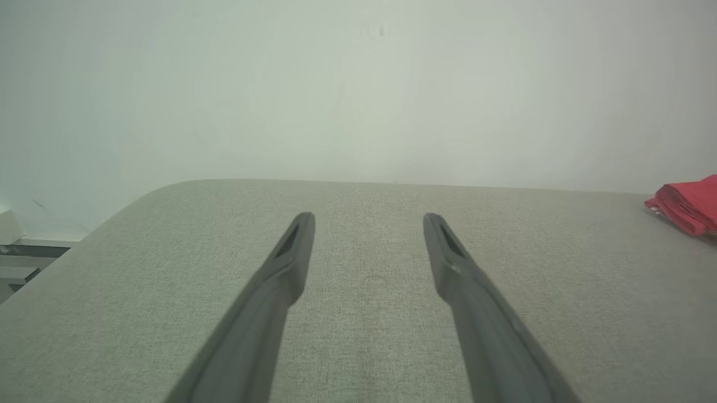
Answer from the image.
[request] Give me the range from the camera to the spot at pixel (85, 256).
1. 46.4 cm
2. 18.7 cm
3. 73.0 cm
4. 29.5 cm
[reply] 4.
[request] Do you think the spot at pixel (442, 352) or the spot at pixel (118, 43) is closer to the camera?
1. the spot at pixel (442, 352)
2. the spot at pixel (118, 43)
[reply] 1.
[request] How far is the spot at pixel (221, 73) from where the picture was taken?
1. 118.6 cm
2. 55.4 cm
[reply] 2.
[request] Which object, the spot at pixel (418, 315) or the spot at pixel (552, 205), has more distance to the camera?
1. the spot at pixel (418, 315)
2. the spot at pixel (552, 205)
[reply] 2.
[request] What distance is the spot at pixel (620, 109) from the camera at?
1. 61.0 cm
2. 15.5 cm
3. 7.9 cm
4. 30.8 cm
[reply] 1.
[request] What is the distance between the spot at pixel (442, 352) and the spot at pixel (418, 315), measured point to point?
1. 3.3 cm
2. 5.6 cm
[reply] 1.
